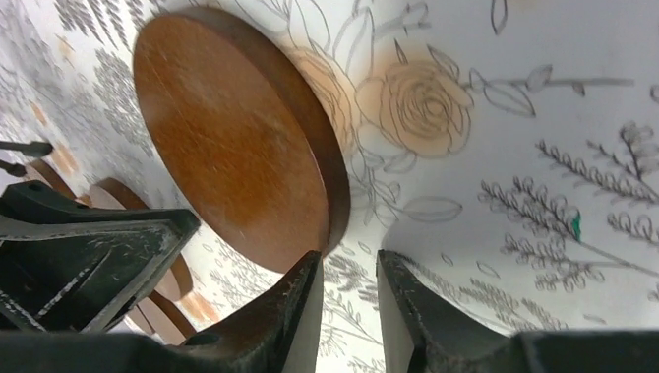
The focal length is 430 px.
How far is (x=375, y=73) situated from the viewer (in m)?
0.112

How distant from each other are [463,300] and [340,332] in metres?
0.086

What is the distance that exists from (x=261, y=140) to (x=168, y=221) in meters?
0.100

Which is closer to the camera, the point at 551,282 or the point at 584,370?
the point at 584,370

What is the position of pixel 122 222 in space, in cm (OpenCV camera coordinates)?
(-10.4, 1.8, 21.8)

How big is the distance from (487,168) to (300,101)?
0.057m

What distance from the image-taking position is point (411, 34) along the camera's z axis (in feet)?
0.326

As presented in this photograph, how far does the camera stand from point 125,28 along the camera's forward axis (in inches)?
7.40

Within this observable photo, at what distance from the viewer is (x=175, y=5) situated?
156 mm

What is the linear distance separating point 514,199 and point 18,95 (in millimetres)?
415

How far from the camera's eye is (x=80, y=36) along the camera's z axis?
225mm

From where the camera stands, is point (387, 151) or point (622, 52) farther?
point (387, 151)

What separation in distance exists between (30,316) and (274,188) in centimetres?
15.5

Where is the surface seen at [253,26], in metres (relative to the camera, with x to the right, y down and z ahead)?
(-0.023, -0.049, 0.134)

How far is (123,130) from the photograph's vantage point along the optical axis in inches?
9.94

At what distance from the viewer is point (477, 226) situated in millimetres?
115

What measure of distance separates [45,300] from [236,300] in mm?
105

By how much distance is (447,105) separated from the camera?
102mm

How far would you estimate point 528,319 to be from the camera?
0.119m

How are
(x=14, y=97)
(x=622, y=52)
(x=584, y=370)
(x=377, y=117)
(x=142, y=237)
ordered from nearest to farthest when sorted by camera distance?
1. (x=584, y=370)
2. (x=622, y=52)
3. (x=377, y=117)
4. (x=142, y=237)
5. (x=14, y=97)

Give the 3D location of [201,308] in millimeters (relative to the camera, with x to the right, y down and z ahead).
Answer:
(-104, 99, 347)

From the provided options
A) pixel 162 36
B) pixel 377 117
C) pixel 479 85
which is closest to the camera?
pixel 479 85

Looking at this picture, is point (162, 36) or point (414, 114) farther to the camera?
point (162, 36)
